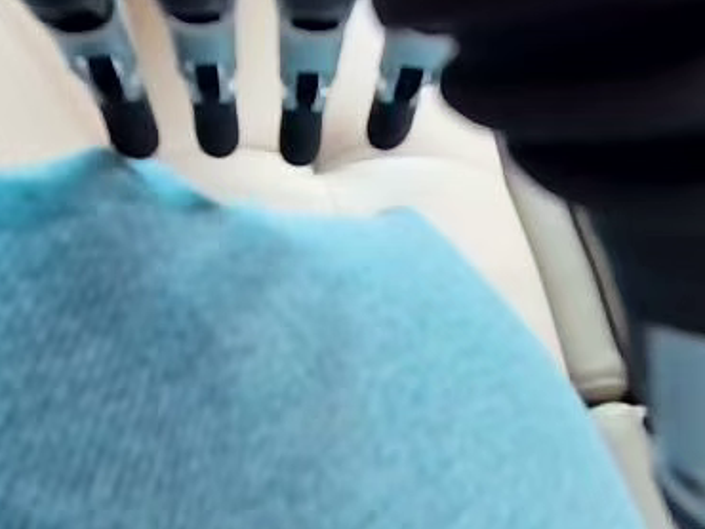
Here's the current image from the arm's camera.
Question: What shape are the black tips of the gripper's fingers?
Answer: Rounded at the ends

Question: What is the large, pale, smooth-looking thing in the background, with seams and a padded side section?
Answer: It looks like a cream upholstered seat, such as a sofa.

Question: What's the camera depth reading for the spot at <54, 446>?
Answer: 2.2 inches.

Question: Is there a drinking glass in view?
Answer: No, there is no drinking glass in view.

